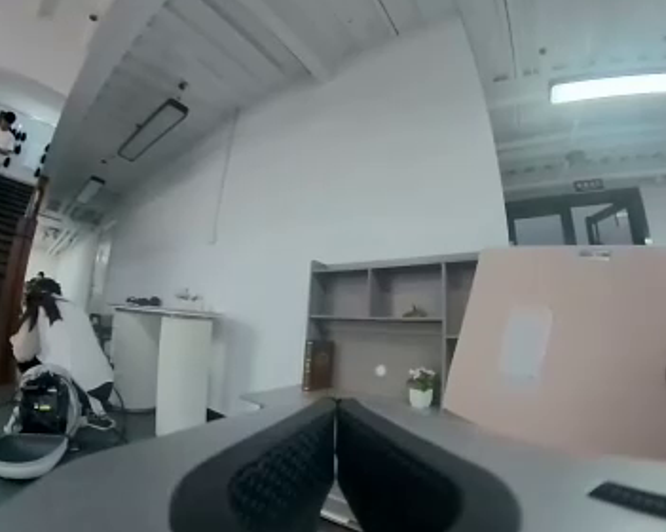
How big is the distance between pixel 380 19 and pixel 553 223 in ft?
9.928

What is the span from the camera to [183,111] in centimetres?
189.9

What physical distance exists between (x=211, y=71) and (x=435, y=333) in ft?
7.917

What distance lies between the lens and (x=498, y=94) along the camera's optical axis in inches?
73.48

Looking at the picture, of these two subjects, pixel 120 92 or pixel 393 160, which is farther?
pixel 120 92

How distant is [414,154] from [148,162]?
132.02 inches

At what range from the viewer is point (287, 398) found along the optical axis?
106.1cm

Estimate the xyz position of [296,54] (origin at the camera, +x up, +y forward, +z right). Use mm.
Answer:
(1362, 1582, -230)

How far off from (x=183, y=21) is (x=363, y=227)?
186.2cm

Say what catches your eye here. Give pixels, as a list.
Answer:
- board (592, 350)

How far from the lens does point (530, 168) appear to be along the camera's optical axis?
275.8cm

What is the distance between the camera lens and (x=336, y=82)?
176.8 centimetres

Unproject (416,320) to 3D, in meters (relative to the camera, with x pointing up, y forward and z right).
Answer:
(-0.207, 1.059, 0.318)

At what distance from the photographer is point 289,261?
5.417 feet

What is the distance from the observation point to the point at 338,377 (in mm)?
1306

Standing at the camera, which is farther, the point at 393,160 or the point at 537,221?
the point at 537,221

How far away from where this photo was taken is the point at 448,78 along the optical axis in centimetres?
131.7

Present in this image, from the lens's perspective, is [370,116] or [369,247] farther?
[370,116]
